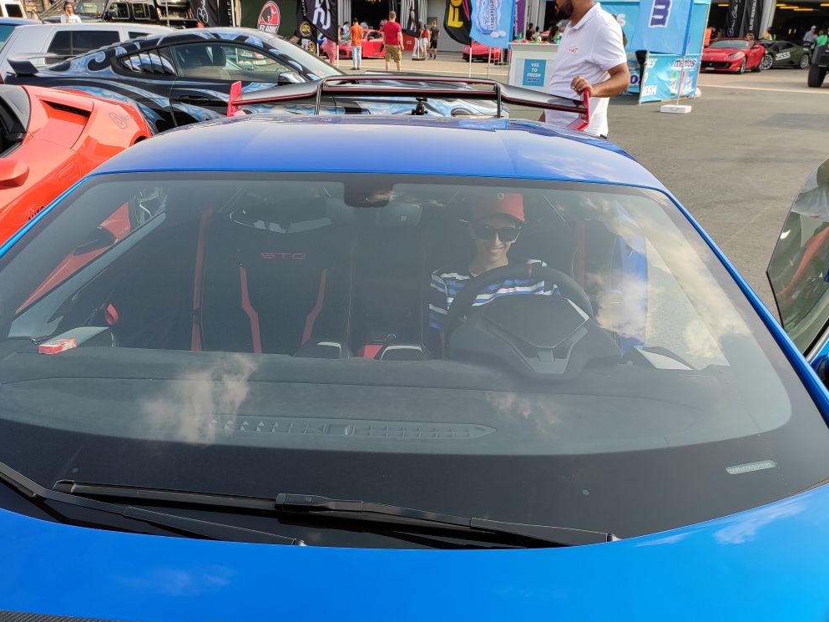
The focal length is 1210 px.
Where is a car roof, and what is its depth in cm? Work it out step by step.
Location: (382, 149)
Endpoints: (100, 166), (656, 179)
Size in the image = √((656 − 100)² + (179 − 166)²) = 556 px
Actual size ≈ 110.0 cm
Distance from the camera = focal length × actual size ÷ size in the image = 1210 × 110.0 ÷ 556 = 239.4 cm
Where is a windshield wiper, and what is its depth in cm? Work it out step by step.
Location: (356, 514)
Endpoints: (58, 484), (604, 540)
Size in the image = √((604 − 58)² + (540 − 484)²) = 549 px
Actual size ≈ 78.0 cm
Distance from the camera = focal length × actual size ÷ size in the image = 1210 × 78.0 ÷ 549 = 171.9 cm
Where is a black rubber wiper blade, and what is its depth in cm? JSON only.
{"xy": [65, 498], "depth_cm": 174.3}
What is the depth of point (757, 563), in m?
1.660
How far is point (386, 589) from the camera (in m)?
1.612
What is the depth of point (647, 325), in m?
2.157
